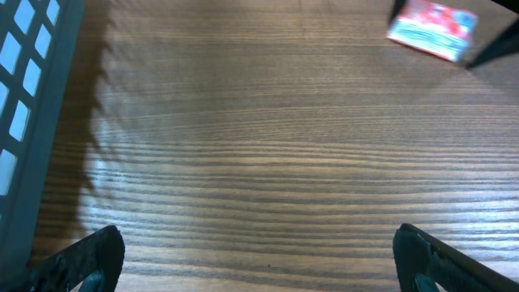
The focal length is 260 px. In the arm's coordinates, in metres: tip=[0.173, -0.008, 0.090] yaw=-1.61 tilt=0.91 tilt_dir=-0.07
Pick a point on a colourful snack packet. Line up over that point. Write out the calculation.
Colourful snack packet: pixel (433, 27)
Going straight down, the gripper lands at: (253, 257)
Offset right in the picture ≈ 0.207 m
Offset up in the picture ≈ 0.253 m
Picture right, in the arm's axes = (cos(yaw), sin(yaw)) = (cos(-1.61), sin(-1.61)) = (-0.039, -0.999)
Picture up, in the arm's axes = (-sin(yaw), cos(yaw)) = (0.999, -0.039)
Move = offset right × picture right + offset up × picture up = 0.207 × (-0.039, -0.999) + 0.253 × (0.999, -0.039) = (0.245, -0.217) m
New position = tip + move = (0.173, -0.008) + (0.245, -0.217) = (0.418, -0.225) m
Distance to move = √(0.245² + (-0.217)²) = 0.327 m
Already lined up (within 0.02 m)? 0.327 ≥ 0.02, so no
